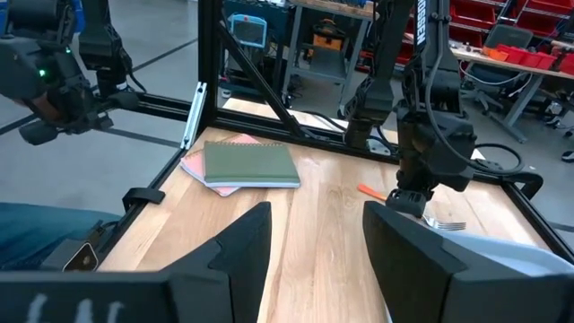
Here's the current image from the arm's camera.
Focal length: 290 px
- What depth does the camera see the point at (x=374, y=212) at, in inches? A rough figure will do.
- About 4 inches from the camera.
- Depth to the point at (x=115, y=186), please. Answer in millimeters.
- It's 1518 millimeters away.
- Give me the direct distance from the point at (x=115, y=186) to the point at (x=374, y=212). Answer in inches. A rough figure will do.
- Just about 67 inches.
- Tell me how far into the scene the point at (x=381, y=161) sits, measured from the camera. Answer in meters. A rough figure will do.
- Close to 0.66 meters.
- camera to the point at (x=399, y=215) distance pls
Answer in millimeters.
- Estimated at 89 millimeters.
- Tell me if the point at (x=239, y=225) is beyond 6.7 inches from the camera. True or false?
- False.
